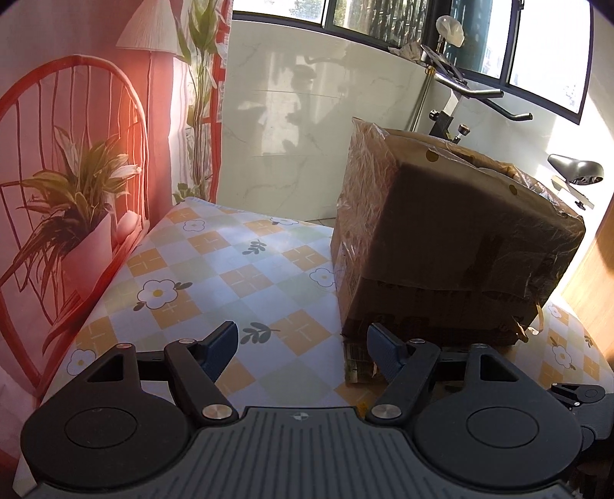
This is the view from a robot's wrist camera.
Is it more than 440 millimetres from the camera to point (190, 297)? no
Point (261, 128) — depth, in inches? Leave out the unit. 45.7
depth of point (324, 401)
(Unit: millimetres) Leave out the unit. 264
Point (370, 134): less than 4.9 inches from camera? no
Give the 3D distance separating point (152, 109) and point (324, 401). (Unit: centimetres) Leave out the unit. 56.1
